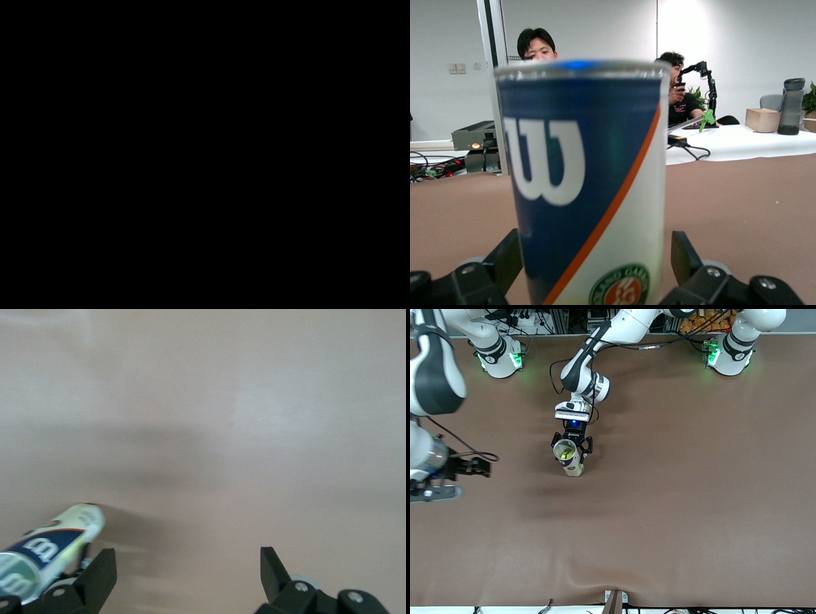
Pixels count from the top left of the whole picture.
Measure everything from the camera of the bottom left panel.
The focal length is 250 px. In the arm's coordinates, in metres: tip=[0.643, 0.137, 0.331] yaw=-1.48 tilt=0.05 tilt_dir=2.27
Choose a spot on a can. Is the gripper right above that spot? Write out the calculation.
Can: at (47, 553)
Spot straight below the gripper: (204, 468)
Error right in the image ≈ -0.211 m
Error up in the image ≈ -0.088 m
Image right, in the arm's axes = (cos(yaw), sin(yaw)) = (cos(-1.48), sin(-1.48)) = (0.091, -0.996)
Image up, in the arm's axes = (-sin(yaw), cos(yaw)) = (0.996, 0.091)
Move = error right × image right + error up × image up = -0.211 × (0.091, -0.996) + (-0.088) × (0.996, 0.091) = (-0.107, 0.202) m
New position = tip + move = (0.643, 0.137) + (-0.107, 0.202) = (0.536, 0.339) m
Distance to move = √((-0.107)² + 0.202²) = 0.229 m
Lined up (within 0.02 m)? 0.229 ≥ 0.02, so no
